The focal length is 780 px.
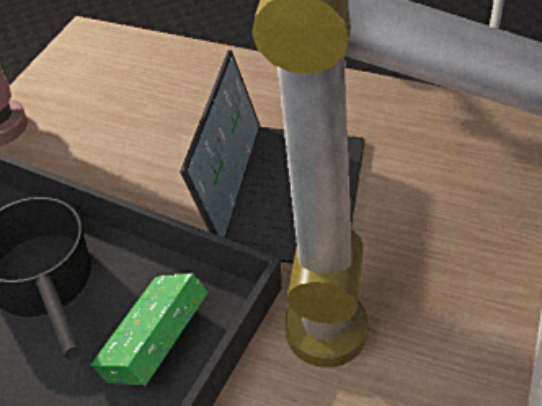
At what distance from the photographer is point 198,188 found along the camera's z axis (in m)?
1.234

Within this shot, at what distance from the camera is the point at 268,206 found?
1.377m

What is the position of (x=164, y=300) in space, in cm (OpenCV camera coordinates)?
(-15.8, 14.4, 117.9)

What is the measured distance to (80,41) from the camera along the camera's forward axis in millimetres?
1752

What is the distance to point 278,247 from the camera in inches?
51.87

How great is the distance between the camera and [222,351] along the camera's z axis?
1.119 m

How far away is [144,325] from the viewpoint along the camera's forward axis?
1.156m

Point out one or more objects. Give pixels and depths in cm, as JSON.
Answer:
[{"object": "pot", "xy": [33, 251], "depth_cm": 134.2}]

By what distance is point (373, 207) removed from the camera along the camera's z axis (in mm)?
1381

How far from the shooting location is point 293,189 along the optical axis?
37.95 inches

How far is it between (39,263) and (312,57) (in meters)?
0.746

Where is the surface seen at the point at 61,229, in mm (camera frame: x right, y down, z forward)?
(-358, 44, 1347)

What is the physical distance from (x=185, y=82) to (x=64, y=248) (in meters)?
0.474
